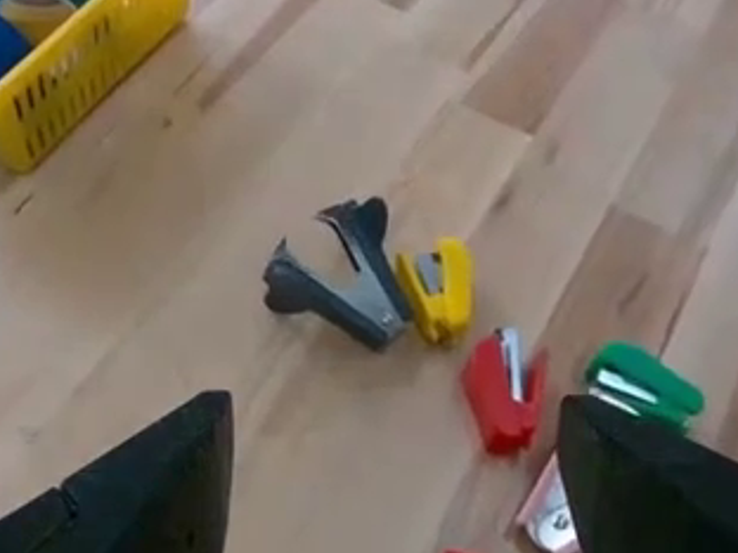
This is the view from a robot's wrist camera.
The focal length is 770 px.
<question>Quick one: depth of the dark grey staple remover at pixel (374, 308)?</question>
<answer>28.3 cm.</answer>
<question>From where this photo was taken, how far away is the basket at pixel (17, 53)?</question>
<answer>29.3 cm.</answer>
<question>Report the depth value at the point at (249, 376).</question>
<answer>27.8 cm.</answer>
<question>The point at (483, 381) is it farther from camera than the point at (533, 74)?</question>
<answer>No.</answer>
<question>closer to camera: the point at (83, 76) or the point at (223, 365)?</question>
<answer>The point at (223, 365).</answer>
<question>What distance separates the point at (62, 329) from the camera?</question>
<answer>28.3 cm.</answer>
